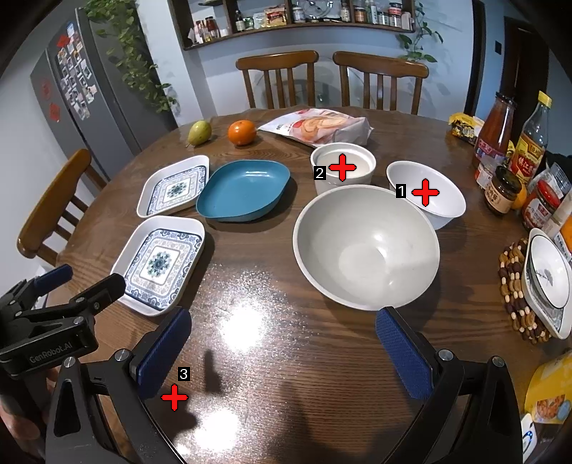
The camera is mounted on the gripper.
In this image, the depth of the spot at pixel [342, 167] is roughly 11 in.
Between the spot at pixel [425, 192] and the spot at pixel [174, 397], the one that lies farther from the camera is the spot at pixel [425, 192].
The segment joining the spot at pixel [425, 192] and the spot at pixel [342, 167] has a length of 5 in.
